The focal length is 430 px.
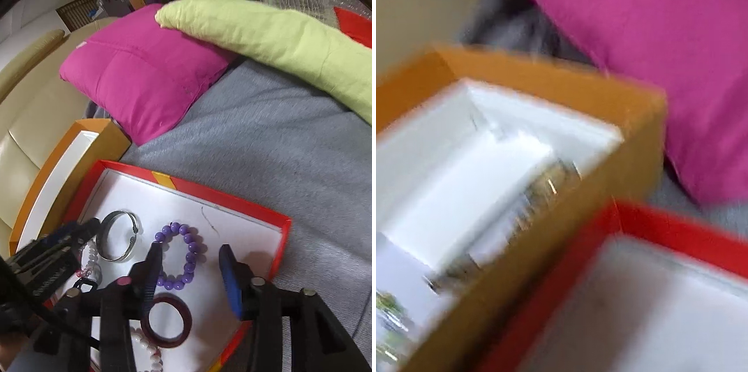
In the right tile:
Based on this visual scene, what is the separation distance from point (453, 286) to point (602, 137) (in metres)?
0.108

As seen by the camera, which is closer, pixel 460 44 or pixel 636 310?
pixel 636 310

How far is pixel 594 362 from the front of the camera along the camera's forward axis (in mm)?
163

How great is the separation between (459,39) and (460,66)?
0.202 feet

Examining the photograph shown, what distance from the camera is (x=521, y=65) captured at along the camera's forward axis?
26.9cm

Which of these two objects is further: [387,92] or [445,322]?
[387,92]

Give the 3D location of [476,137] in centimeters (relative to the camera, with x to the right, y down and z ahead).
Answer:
(-5.7, -3.4, 28.4)

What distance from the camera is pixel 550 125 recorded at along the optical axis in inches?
9.93

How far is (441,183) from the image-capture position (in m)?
0.257

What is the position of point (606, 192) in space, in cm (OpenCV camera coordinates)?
(2.0, 0.3, 19.5)

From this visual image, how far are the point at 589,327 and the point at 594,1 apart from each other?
0.195 meters

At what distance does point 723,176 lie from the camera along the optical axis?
233mm

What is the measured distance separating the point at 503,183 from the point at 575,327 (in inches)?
3.98

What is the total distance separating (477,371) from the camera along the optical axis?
0.458 feet

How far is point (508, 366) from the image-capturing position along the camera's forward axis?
0.155 meters

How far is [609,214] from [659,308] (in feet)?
0.157

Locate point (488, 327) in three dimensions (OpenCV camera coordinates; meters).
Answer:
(-0.028, 0.050, 0.151)

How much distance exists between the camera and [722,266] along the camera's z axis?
6.99 inches

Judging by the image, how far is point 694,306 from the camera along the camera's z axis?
175 mm

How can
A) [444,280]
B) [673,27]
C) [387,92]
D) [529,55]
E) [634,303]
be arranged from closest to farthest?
[634,303] → [444,280] → [673,27] → [387,92] → [529,55]

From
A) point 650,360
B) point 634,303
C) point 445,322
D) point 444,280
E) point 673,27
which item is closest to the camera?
point 445,322

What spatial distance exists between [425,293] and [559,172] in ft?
0.325

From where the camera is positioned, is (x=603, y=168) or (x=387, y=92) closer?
(x=603, y=168)
